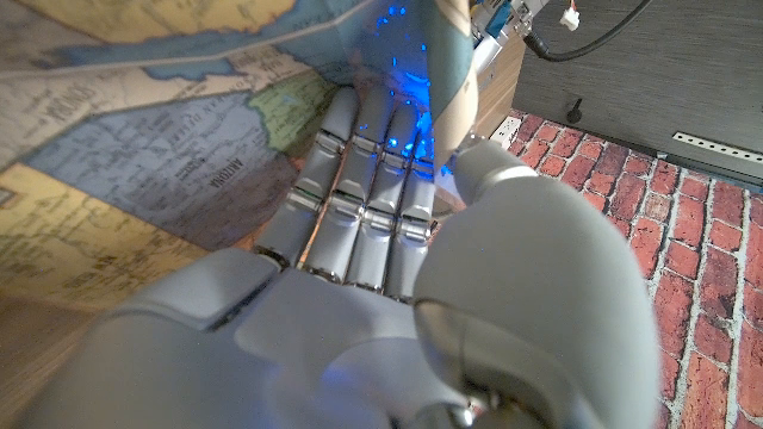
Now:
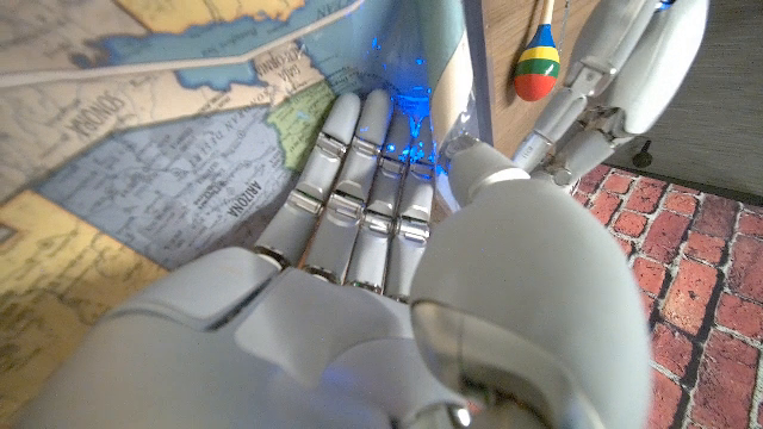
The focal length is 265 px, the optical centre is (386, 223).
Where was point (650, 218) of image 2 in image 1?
[567, 161]
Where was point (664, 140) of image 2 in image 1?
[591, 98]
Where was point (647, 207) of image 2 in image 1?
[567, 153]
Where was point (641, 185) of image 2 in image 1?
[565, 134]
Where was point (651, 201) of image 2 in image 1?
[570, 148]
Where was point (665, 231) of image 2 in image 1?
[576, 171]
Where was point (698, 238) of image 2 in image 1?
[597, 176]
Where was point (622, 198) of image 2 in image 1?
[550, 145]
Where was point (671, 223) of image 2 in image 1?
[581, 165]
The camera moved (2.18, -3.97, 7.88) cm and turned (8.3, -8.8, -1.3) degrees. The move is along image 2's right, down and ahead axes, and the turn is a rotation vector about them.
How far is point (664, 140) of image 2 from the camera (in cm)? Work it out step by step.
Same point in image 1: (591, 98)
Lens distortion: small, but non-square pixels can throw off triangulation
Depth by eye ≈ 154.0 cm
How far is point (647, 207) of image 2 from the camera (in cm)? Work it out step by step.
Same point in image 1: (567, 153)
Lens distortion: small
Without the rotation = (567, 153) rotated by (-8.3, 8.8, 1.3) degrees = (629, 192)
Parallax in x = 629 - 647 = -18 px
Pixels from centre = 629 - 386 = 243 px
Depth = (focal length * move right - pixels from centre * move ahead) / parallax = (265 * 2.18 - 243 * 7.88) / (-18) = (577.7 - 1914.84) / (-18) = -1337.14 / (-18) = 74.3 cm
